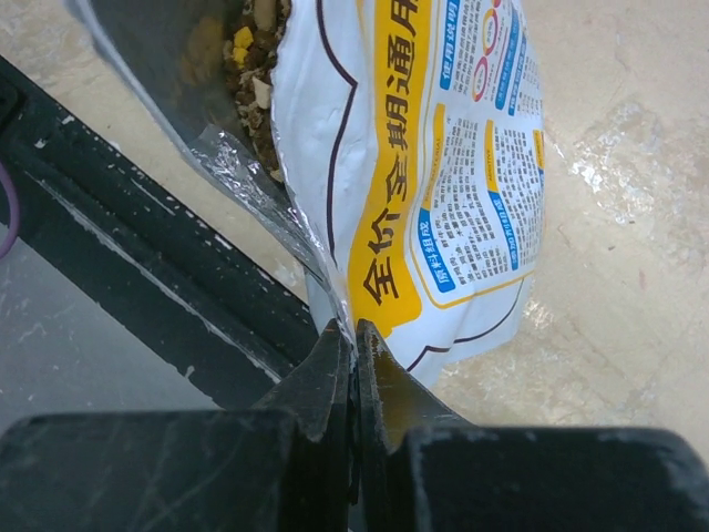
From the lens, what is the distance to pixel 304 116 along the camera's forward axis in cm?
12.1

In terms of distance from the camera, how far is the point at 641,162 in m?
0.385

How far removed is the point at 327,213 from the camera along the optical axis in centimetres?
13.1

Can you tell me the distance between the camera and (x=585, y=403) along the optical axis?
0.395 m

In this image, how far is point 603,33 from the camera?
1.258 ft

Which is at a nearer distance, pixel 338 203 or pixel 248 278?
pixel 338 203

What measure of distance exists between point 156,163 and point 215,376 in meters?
0.187

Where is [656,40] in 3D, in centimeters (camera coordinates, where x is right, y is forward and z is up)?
(24.2, 38.1, 18.1)

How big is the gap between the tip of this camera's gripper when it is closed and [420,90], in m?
0.096

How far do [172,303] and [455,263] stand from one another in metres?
0.282

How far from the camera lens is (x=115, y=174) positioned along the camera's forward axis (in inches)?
16.10

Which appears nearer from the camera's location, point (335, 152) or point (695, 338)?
point (335, 152)

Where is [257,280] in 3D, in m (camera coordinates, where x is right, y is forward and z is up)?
(-0.081, 0.405, -0.013)

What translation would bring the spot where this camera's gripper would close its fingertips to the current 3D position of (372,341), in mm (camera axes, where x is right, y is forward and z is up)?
(5, -26, 9)

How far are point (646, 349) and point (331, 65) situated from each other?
0.383 m

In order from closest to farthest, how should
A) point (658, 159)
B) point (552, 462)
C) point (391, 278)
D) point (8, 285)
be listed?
point (552, 462) → point (391, 278) → point (658, 159) → point (8, 285)

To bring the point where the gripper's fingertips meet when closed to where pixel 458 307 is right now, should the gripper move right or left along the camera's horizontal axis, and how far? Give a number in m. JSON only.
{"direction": "right", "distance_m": 0.045}

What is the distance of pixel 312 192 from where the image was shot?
0.126 metres

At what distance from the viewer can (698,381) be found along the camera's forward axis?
1.276 feet

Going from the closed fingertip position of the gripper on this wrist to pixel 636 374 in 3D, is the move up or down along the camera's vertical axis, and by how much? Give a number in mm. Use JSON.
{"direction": "down", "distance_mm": 61}

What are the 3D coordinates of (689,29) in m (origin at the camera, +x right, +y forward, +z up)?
(0.267, 0.379, 0.189)

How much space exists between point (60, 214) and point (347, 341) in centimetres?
38.4

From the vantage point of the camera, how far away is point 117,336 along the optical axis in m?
0.409

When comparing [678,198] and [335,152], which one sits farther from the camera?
[678,198]

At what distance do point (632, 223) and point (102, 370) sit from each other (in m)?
0.460

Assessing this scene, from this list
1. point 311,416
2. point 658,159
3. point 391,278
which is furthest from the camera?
point 658,159

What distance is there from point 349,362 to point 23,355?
1.391 feet
